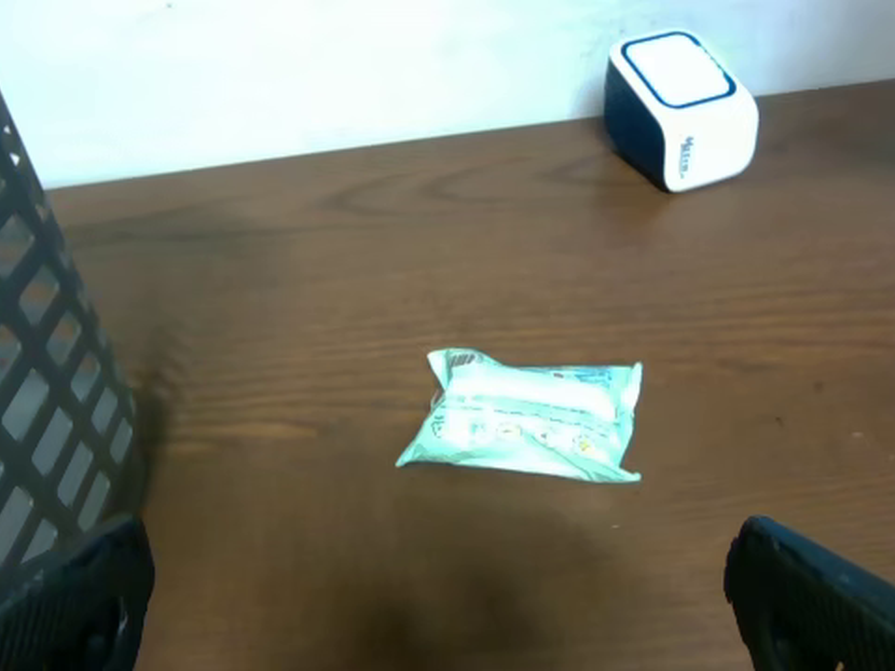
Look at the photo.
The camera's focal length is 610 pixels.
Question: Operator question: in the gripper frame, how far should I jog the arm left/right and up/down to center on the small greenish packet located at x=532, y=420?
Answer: Aligning the claw with the small greenish packet located at x=532, y=420 in the gripper's frame takes 5.0 cm right and 10.8 cm down.

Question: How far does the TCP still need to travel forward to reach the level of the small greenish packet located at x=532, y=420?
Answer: Only counting the approach direction, the small greenish packet located at x=532, y=420 is forward of the fingertip plane by 19.6 cm.

